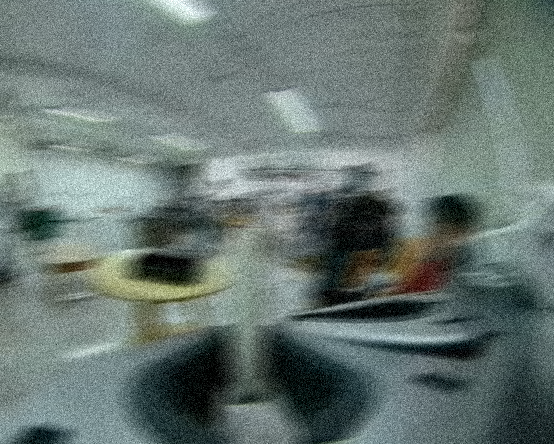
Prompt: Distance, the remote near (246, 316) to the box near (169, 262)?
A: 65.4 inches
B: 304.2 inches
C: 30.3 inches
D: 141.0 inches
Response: C: 30.3 inches

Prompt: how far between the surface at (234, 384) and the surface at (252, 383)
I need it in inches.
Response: 0.4 inches

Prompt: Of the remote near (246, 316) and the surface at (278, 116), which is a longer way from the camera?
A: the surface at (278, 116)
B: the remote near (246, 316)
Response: A: the surface at (278, 116)

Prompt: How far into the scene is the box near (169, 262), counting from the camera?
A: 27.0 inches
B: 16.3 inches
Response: A: 27.0 inches

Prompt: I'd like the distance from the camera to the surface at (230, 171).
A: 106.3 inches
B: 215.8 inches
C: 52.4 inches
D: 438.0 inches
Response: B: 215.8 inches

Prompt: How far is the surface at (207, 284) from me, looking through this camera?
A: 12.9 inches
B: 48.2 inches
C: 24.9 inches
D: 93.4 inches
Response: C: 24.9 inches

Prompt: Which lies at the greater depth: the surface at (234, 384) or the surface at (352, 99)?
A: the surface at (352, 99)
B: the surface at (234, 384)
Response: A: the surface at (352, 99)

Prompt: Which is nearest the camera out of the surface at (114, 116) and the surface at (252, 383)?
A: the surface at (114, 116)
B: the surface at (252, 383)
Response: B: the surface at (252, 383)

